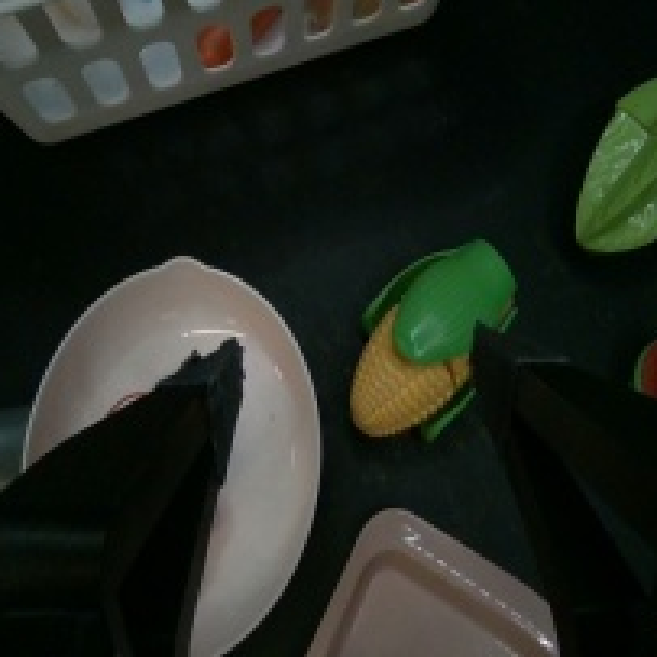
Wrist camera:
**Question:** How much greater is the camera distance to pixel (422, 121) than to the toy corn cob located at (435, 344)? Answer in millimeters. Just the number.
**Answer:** 70

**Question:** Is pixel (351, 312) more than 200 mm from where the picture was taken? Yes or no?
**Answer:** Yes

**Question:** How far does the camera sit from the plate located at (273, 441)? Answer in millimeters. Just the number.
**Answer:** 233

